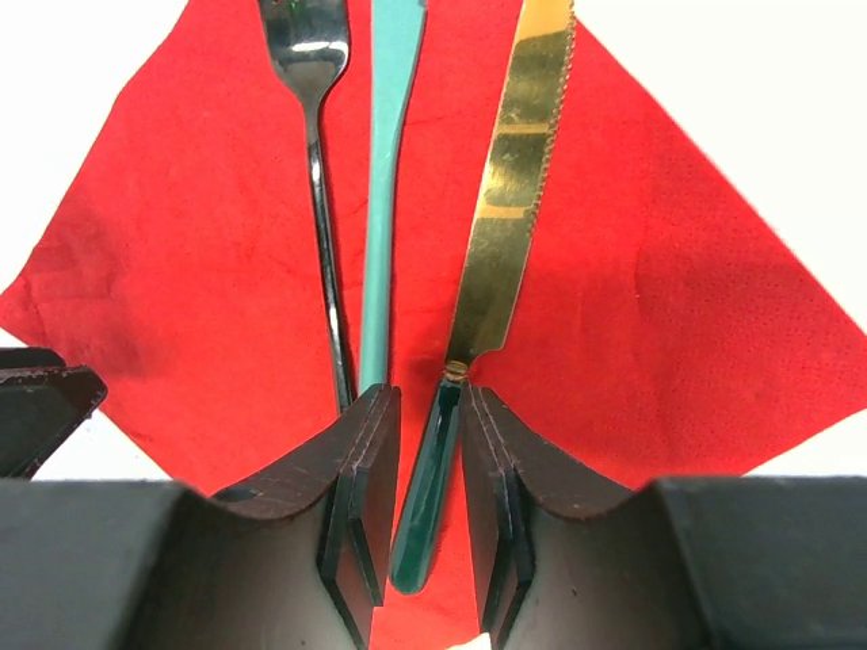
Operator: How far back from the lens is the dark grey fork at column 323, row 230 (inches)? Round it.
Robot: 6in or so.
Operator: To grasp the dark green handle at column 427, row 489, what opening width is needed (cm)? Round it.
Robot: My estimate is 1cm.
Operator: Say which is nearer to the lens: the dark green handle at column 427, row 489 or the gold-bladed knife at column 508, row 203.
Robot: Should be the gold-bladed knife.
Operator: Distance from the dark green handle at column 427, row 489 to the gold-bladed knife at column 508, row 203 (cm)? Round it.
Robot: My estimate is 9cm.
